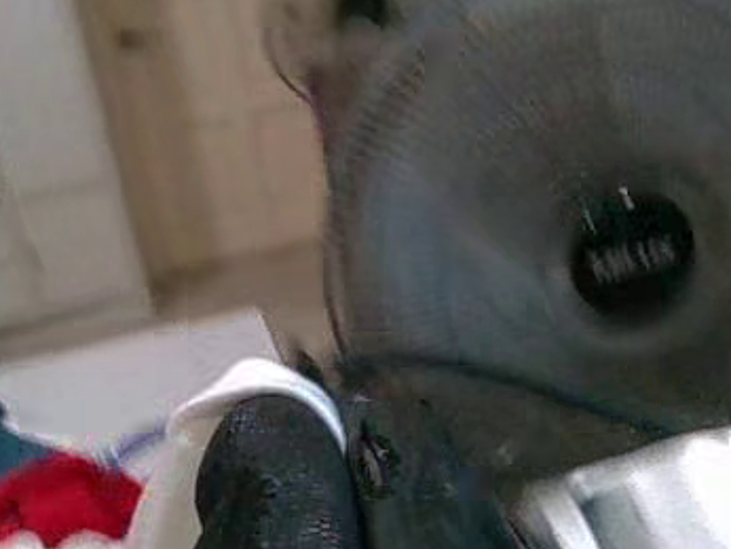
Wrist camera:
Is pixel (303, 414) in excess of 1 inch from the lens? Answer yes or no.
yes

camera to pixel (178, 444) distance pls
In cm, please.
around 9.6 centimeters

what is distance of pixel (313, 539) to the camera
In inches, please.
around 2.5 inches

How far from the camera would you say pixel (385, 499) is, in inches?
around 2.8 inches

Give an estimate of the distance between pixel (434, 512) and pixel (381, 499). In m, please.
around 0.005 meters

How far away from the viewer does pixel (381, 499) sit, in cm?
around 7.2 centimeters

